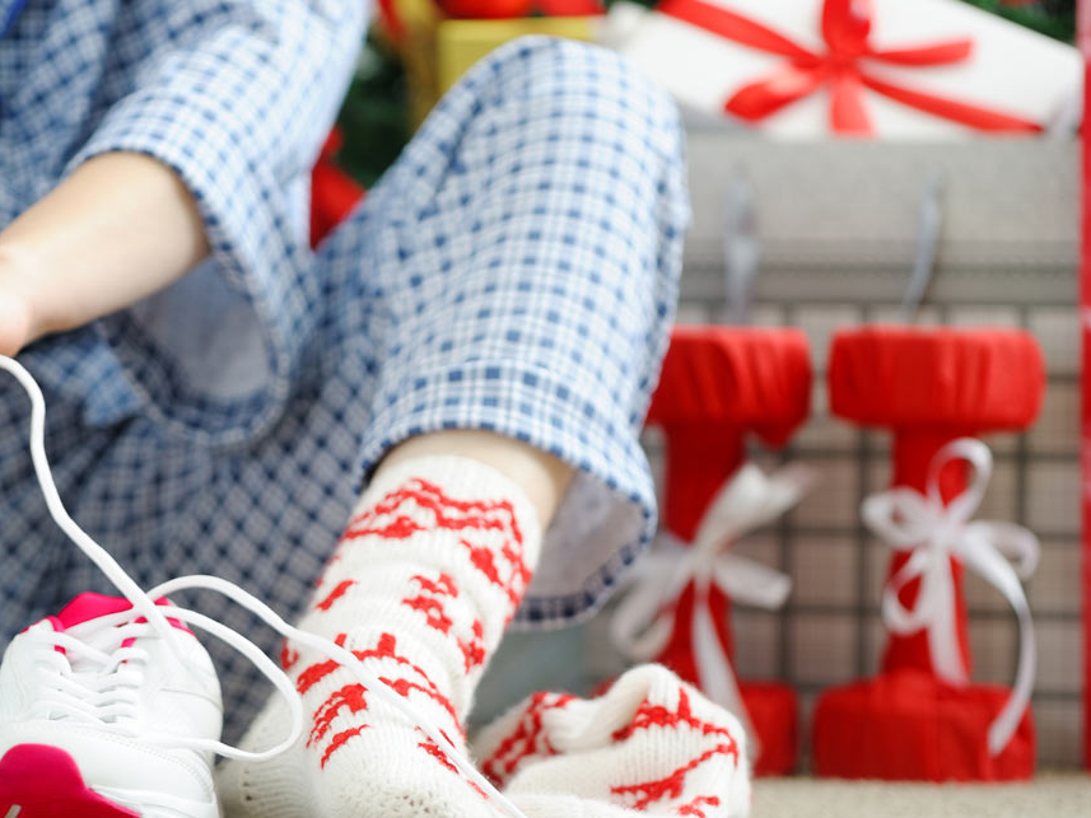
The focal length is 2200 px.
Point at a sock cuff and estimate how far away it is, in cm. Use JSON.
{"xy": [464, 489], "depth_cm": 100.7}
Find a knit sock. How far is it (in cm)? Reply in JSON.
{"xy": [418, 648], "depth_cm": 94.3}
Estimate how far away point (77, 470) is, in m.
1.26
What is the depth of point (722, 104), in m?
1.49
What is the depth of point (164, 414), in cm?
124.0
